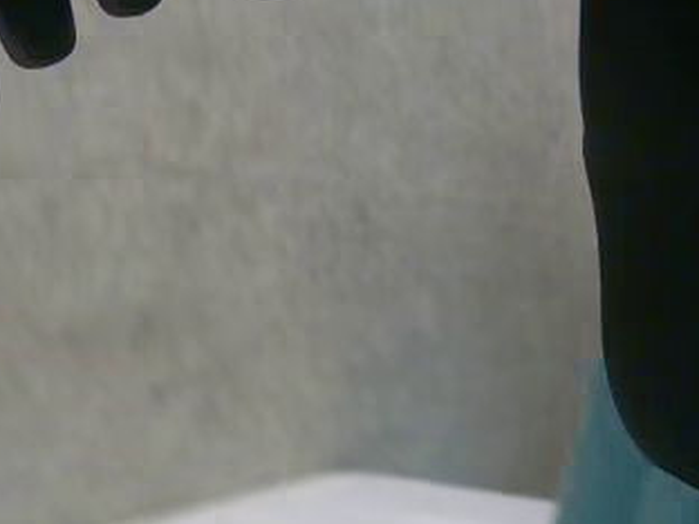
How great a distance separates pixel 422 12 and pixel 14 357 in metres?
0.661

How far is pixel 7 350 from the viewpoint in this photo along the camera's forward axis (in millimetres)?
622

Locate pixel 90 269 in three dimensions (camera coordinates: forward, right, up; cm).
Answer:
(68.3, -20.5, -0.6)

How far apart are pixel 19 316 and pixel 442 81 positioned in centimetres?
64.4

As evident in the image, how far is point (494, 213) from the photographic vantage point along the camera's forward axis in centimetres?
119.5

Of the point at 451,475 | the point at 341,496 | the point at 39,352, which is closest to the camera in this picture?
the point at 39,352

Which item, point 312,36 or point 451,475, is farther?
point 451,475

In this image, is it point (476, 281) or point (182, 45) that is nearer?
point (182, 45)

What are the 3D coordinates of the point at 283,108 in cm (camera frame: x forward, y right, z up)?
(86.8, -6.6, 15.0)

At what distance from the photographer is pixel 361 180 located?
0.968m

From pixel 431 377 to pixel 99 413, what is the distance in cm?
48.1

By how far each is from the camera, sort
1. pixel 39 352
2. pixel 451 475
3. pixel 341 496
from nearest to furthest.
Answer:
1. pixel 39 352
2. pixel 341 496
3. pixel 451 475

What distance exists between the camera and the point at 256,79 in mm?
840

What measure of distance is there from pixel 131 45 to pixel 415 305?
1.542 feet

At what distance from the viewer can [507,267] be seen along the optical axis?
4.007 feet

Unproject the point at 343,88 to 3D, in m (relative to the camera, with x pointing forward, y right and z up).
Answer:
(0.946, -0.007, 0.184)

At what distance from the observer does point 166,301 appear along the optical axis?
742 mm

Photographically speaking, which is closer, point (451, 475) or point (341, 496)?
point (341, 496)

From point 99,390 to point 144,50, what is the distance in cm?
28.6

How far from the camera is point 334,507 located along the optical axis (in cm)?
77.3

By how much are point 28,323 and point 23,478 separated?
11.4cm

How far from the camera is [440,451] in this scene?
3.530ft

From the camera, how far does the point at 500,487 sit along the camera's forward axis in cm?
119.0
